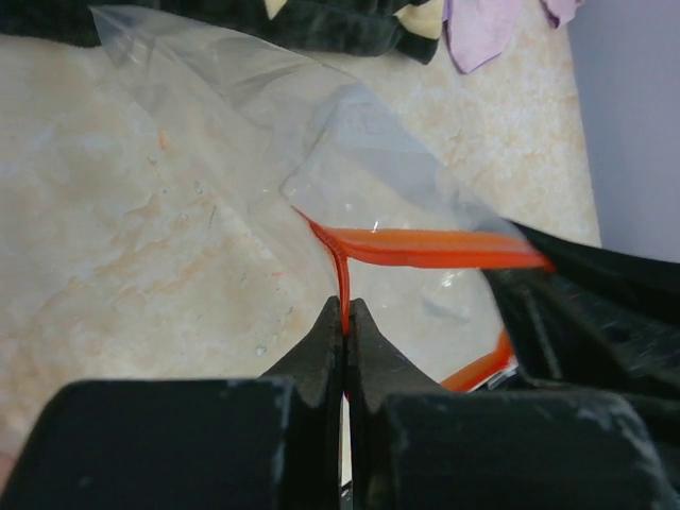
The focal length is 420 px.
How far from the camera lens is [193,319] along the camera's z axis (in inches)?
12.94

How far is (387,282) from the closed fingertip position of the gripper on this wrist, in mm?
291

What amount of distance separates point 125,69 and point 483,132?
39.6cm

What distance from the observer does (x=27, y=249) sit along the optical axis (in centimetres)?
27.0

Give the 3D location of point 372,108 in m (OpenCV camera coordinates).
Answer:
(0.027, -0.149, 0.420)

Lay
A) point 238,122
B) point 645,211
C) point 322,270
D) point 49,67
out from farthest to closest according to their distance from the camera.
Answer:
point 645,211 > point 322,270 > point 238,122 > point 49,67

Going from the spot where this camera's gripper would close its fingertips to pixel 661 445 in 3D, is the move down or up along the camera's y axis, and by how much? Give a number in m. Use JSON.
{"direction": "down", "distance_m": 0.051}

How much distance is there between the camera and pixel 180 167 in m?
0.321

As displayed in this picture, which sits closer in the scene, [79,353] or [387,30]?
[79,353]

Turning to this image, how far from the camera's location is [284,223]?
0.370 meters

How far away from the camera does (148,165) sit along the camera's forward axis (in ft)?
1.013

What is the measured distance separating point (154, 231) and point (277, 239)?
0.331ft

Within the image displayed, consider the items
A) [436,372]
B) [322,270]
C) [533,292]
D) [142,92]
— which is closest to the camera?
[533,292]

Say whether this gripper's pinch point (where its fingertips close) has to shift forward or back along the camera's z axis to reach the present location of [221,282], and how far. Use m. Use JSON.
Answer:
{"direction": "forward", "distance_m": 0.191}

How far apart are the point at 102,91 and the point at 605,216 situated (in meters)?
0.738

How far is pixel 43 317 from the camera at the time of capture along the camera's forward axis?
27.5 cm

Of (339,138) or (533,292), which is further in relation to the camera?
(339,138)

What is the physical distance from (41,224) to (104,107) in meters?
0.092

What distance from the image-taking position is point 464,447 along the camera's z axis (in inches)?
1.20

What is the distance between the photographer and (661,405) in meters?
0.145

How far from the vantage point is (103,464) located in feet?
0.099

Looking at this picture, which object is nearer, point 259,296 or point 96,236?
point 96,236

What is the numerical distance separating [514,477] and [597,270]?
0.176m

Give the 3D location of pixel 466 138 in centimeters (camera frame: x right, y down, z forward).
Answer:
(14.6, -14.0, 49.7)

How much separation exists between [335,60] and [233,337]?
0.894 feet

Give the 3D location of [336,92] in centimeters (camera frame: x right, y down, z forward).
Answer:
(-0.9, -15.6, 39.8)

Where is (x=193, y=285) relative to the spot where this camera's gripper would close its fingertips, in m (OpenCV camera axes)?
(-0.121, 0.004, 0.179)
